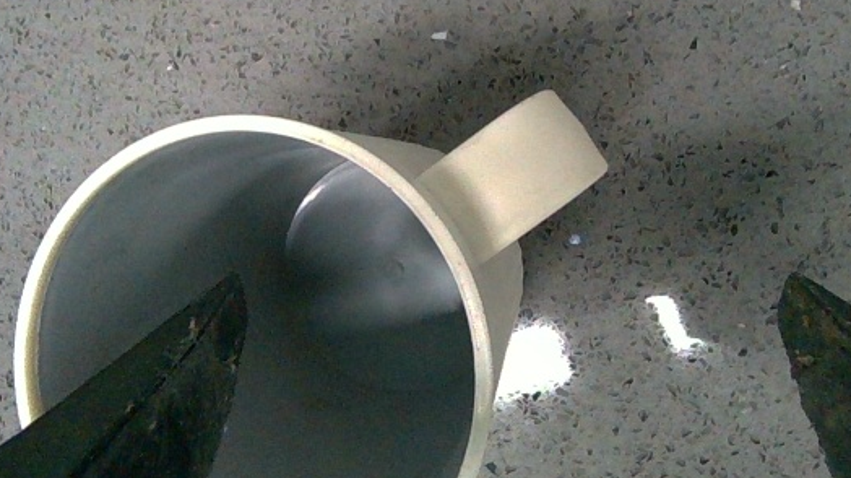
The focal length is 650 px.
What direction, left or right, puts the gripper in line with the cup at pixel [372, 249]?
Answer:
Left
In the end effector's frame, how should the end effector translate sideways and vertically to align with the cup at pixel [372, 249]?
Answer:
Left by 0.031 metres; down by 0.057 metres
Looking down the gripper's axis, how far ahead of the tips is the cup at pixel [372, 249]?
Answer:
About 0.079 metres
